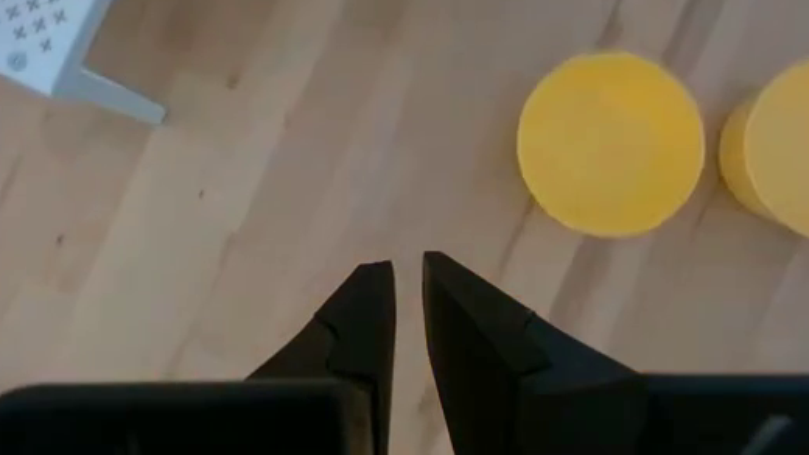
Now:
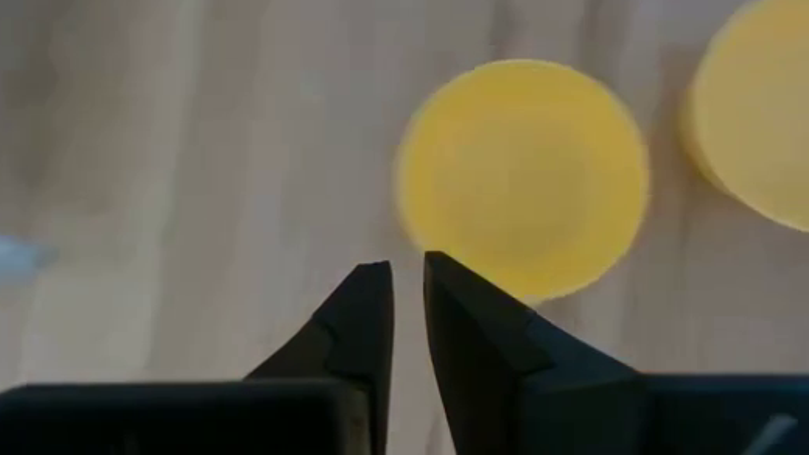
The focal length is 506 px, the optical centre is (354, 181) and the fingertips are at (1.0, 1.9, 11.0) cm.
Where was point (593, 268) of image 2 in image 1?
[646, 221]
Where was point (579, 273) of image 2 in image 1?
[635, 223]
